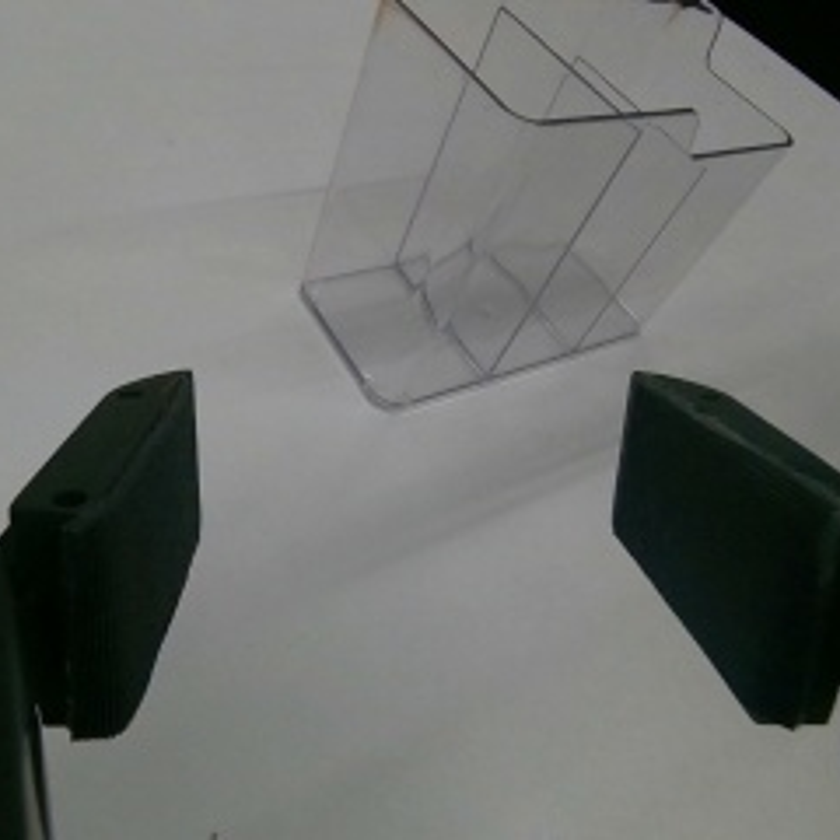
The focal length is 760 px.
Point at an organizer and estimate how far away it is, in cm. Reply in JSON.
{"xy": [547, 169], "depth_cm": 17.3}
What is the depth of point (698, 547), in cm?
9.2
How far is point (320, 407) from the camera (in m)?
0.231
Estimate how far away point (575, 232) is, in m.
0.204
